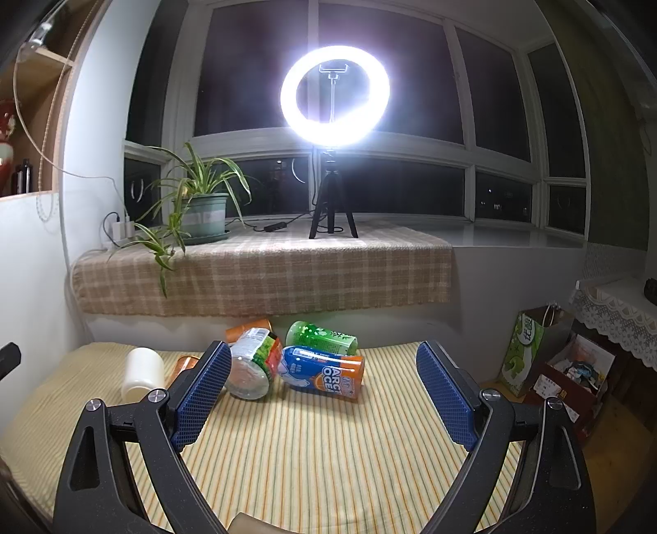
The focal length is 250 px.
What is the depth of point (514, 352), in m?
0.557
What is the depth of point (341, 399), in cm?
33.7
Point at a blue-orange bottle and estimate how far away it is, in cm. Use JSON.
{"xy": [324, 370], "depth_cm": 33.0}
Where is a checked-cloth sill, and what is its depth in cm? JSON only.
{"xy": [263, 267], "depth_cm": 45.0}
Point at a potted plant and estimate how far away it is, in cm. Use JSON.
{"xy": [203, 214], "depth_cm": 52.9}
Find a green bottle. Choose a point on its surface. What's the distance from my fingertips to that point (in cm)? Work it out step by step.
Where the fingertips would meet: pixel (325, 342), depth ≈ 12.9 cm
Green bottle: pixel (322, 336), depth ≈ 40.9 cm
Ahead = object depth − fingertip depth = 40.9 − 12.9 = 28.0 cm
Right of the fingertips ≈ -0.3 cm
Down from the fingertips ≈ 6.9 cm
Total distance = √(ahead² + right² + down²) = √(28.0² + (-0.3)² + 6.9²) = 28.8 cm
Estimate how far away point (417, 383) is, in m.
0.360
